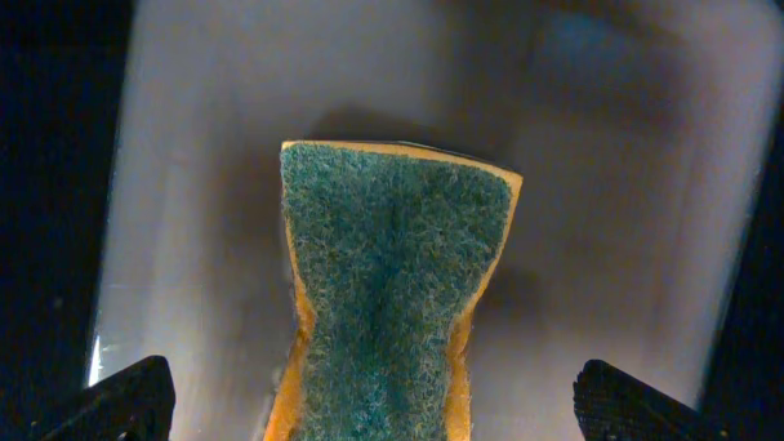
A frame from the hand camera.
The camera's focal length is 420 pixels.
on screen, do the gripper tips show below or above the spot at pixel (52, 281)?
Below
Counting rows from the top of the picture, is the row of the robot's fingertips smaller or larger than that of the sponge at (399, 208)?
Larger
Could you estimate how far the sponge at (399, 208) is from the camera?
About 8.6 cm
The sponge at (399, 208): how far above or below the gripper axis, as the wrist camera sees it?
3.9 cm up
